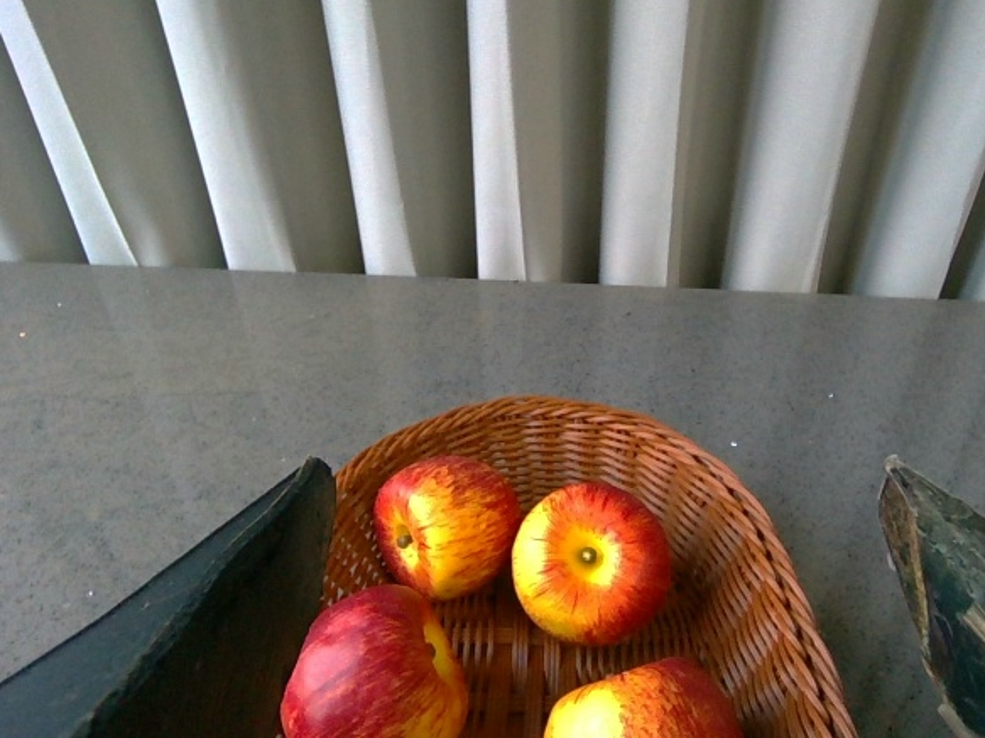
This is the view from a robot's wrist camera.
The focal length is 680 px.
how far do I still have to push forward to be even with the apple basket @ (737, 615)
I need it in centimeters. Reply in plain English.
=> Estimated 12.4 cm.
From the wrist cam's point of view, where is the apple basket @ (737, 615) relative to the gripper's aim, horizontally and vertically, in centimeters? Reply in plain English.
=> That's 8.1 cm to the right and 19.0 cm down.
